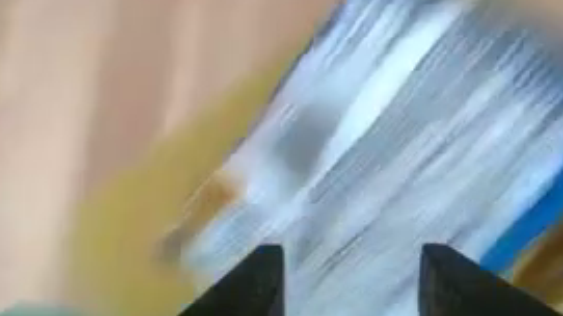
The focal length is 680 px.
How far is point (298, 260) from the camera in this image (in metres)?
0.19

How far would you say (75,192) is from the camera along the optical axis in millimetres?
347

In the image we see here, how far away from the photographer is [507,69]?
0.608 feet

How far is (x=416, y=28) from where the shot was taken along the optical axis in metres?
0.20

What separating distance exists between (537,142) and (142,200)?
206 mm

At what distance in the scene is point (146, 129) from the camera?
0.34 metres

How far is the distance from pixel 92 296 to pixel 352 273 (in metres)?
0.18

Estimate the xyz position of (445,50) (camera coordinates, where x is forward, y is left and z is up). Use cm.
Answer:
(19.4, -4.7, 3.1)

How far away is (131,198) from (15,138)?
0.09 metres

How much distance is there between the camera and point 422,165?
18.4cm

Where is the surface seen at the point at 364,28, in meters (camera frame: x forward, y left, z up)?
(0.206, -0.026, 0.040)

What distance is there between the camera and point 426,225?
17.9 centimetres

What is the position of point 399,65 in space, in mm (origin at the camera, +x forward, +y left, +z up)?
(196, -35, 27)

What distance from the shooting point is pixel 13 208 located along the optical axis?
358mm

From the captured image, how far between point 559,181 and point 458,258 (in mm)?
87

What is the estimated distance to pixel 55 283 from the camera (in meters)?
0.33

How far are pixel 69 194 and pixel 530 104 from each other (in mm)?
245

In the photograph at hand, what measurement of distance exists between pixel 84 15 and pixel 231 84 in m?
0.11
